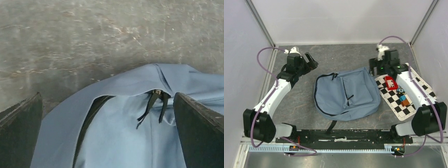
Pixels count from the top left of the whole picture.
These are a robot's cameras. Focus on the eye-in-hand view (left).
At what distance from the camera does pixel column 185, row 56 appear?
45.5 cm.
Tell me how far into the scene the bag seen at column 137, row 143 sits, measured from the camera.
30.5 cm.
Estimate the distance between the camera and pixel column 75, row 68.
33.6 cm.
Give an estimate of the distance between pixel column 66, row 125 and the bag seen at column 137, row 143.
10.7 cm.
For this image, determine the depth of pixel column 80, row 23.
33.8 cm.
